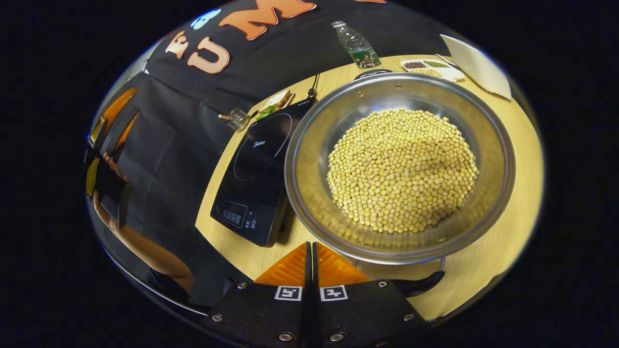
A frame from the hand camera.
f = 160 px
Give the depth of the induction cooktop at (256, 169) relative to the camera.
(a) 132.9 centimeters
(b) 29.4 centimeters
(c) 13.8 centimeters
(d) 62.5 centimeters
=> b
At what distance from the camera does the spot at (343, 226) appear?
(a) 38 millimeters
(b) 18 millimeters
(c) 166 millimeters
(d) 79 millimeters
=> c
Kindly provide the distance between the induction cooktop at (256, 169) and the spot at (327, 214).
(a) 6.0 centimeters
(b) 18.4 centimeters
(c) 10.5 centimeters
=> b
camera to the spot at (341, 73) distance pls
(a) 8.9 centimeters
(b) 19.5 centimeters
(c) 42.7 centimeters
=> c
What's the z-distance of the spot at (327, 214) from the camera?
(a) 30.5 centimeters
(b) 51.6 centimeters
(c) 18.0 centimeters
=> c
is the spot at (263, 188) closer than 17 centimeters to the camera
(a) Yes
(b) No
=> b
